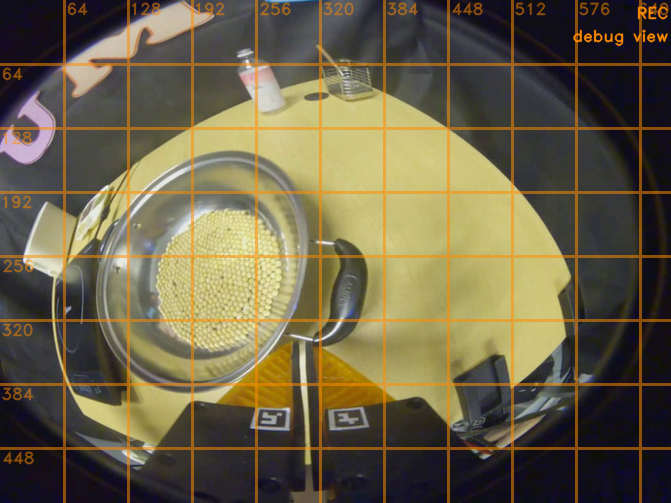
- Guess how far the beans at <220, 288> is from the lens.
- around 22.5 centimetres
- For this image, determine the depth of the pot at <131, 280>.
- around 20.9 centimetres
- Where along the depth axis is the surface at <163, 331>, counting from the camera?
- around 20.1 centimetres
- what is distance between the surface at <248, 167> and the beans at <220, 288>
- around 15.5 centimetres
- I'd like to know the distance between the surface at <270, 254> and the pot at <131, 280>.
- around 20.9 centimetres
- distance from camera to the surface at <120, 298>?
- around 18.5 centimetres
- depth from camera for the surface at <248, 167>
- around 20.4 centimetres
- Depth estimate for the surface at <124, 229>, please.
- around 19.9 centimetres
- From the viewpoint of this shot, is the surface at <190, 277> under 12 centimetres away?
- no
